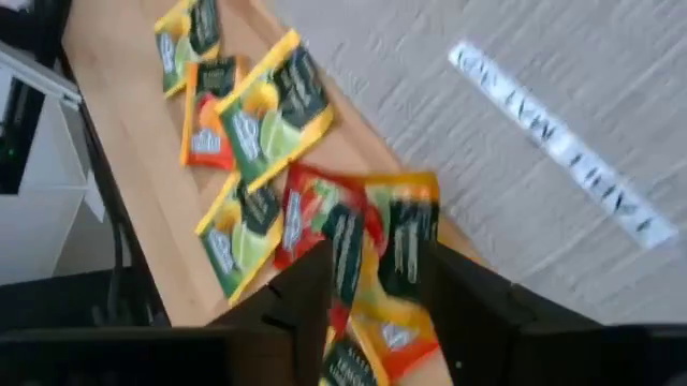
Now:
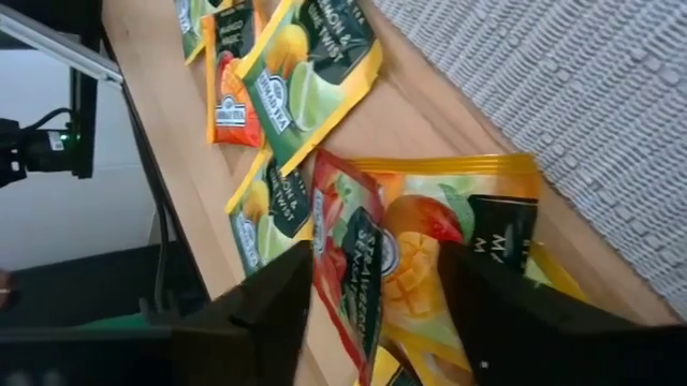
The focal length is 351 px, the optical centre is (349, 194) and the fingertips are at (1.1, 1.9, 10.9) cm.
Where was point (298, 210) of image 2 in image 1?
[269, 214]
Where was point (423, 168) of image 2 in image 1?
[370, 180]
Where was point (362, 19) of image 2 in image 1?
[320, 90]
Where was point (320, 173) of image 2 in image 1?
[295, 181]
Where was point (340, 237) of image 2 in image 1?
[320, 224]
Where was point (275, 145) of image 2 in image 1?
[246, 168]
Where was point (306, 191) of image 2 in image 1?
[277, 197]
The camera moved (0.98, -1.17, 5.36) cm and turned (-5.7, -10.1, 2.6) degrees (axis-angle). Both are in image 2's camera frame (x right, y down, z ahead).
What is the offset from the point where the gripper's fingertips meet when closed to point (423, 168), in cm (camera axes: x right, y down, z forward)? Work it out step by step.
Match in image 1: (370, 180)
Lens distortion: too large to triangulate
Depth ≈ 11.6 cm
Right of the camera = (x − centre x) × depth ÷ focal length = (423 − 349) × 11.6 ÷ 351 = 2.4 cm
Down from the camera = (y − centre y) × depth ÷ focal length = (168 − 194) × 11.6 ÷ 351 = -0.9 cm
Offset = (right, down, depth) − fingertips = (2.4, -0.9, 11.6) − (1.1, 1.9, 10.9) = (1.3, -2.8, 0.7) cm
Is that point where the fingertips would close? no
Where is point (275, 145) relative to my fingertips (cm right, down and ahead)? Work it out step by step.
Match in image 1: (246, 168)
Lens distortion: small
Without the rotation = (246, 168) rotated by (5.7, 10.1, -2.6) degrees = (308, 137)
Shift in x = 308 − 275 = 33 px
Pixels from centre = 308 − 349 = -41 px
Depth = (focal length × move right − pixels from centre × move ahead) ÷ shift = (351 × 0.98 − (-41) × 5.36) ÷ 33 = (343.98 − (-219.76)) ÷ 33 = 563.74 ÷ 33 = 17.1 cm
Right of the camera = (x − centre x) × depth ÷ focal length = (275 − 349) × 17.1 ÷ 351 = -3.6 cm
Down from the camera = (y − centre y) × depth ÷ focal length = (145 − 194) × 17.1 ÷ 351 = -2.4 cm
Offset = (right, down, depth) − fingertips = (-3.6, -2.4, 17.1) − (1.1, 1.9, 10.9) = (-4.7, -4.3, 6.2) cm
Is that point where the fingertips would close? no
